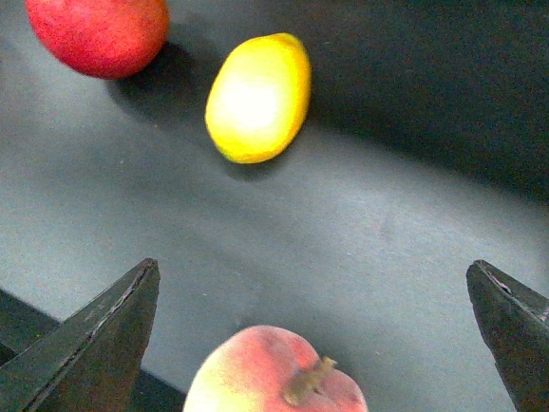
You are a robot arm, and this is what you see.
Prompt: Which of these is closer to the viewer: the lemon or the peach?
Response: The peach

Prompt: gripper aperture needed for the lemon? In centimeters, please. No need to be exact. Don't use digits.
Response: Six centimetres

